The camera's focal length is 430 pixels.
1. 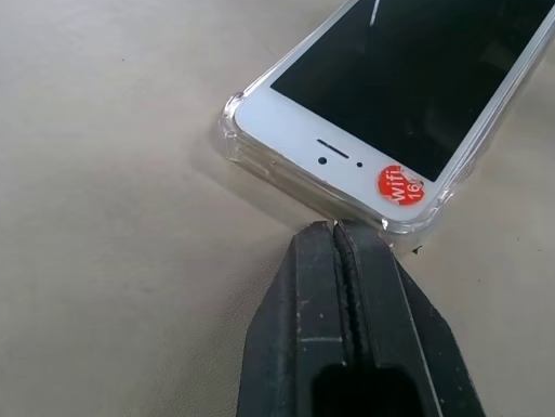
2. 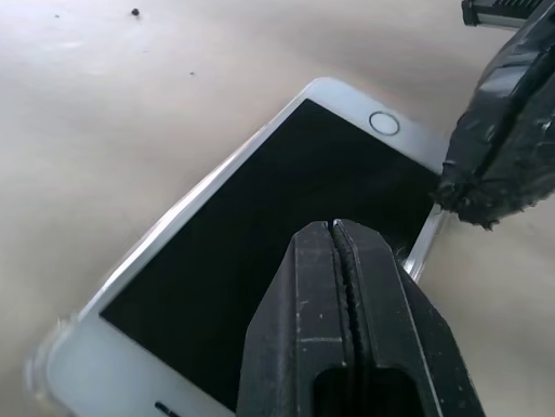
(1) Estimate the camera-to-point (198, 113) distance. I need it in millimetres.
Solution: 151
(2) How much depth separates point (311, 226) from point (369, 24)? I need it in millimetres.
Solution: 110
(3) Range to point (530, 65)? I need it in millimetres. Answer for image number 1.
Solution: 125
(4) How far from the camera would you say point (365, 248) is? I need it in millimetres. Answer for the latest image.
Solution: 74
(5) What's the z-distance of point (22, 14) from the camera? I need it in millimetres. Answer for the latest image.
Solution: 178
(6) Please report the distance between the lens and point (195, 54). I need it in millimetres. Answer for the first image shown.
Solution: 137
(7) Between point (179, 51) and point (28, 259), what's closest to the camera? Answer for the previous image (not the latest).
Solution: point (28, 259)
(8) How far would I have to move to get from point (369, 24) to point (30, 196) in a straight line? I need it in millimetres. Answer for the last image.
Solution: 160
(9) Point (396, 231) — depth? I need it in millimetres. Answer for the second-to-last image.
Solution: 97
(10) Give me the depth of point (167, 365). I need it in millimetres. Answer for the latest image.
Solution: 92
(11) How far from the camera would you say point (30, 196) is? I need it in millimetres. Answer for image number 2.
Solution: 123
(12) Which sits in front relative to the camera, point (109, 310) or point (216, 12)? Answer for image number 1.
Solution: point (109, 310)
